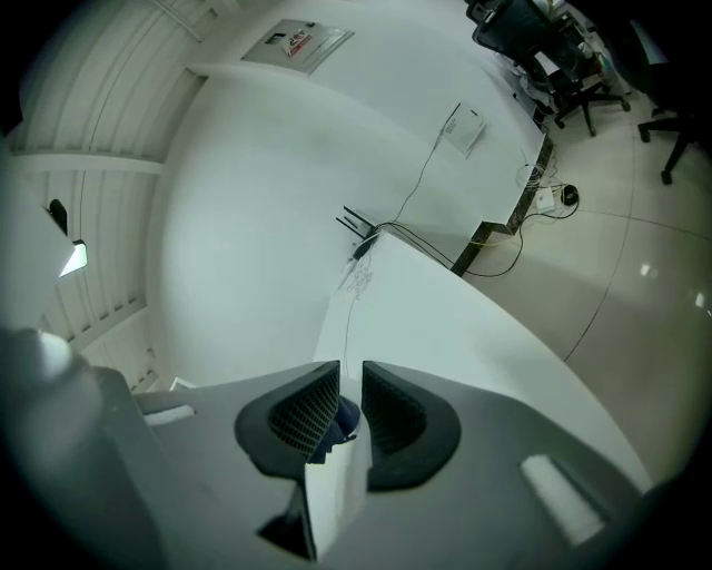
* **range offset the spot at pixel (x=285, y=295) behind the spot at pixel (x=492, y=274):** 32 centimeters
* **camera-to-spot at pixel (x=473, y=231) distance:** 99 centimeters
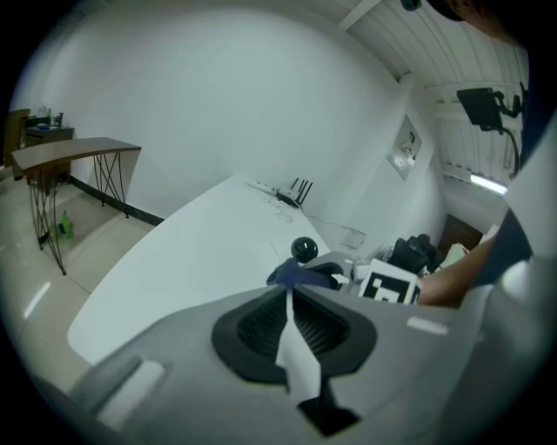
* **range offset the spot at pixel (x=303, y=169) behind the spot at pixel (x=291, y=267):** 87 centimeters
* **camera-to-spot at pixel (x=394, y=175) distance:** 104 centimeters
